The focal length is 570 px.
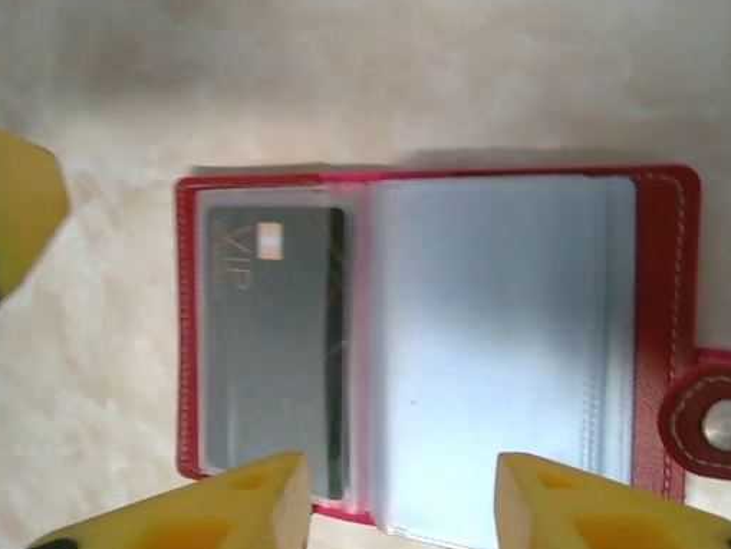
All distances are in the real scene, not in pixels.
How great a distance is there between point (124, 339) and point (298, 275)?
9.6cm

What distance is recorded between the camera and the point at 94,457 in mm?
241

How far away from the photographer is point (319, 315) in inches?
6.52

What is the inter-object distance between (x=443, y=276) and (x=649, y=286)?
0.048 metres

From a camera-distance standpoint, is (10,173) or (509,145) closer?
(10,173)

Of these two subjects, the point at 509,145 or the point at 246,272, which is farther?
the point at 246,272

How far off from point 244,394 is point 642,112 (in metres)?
0.141

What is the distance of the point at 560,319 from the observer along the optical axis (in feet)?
0.429

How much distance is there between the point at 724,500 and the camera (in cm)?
12.4

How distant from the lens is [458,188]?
13.7 centimetres

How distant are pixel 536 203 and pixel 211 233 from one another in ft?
0.355

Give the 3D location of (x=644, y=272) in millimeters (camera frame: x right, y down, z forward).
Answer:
(64, 0, 126)

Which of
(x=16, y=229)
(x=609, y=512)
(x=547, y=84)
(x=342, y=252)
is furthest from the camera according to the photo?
(x=342, y=252)

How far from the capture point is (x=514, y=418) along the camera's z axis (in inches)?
5.35

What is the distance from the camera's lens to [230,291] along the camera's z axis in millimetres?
185

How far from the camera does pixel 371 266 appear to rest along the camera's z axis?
158mm

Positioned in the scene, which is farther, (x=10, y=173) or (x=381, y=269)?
(x=381, y=269)

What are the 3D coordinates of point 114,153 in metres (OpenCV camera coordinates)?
(-0.095, -0.046, 0.219)

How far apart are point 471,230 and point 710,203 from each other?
0.054 metres

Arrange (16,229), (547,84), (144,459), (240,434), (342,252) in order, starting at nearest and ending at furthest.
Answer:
(16,229)
(547,84)
(342,252)
(240,434)
(144,459)

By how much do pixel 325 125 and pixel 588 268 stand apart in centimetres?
8.7

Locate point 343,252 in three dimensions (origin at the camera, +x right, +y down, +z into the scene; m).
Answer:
(-0.006, -0.006, 0.160)

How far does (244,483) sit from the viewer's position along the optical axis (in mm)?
81
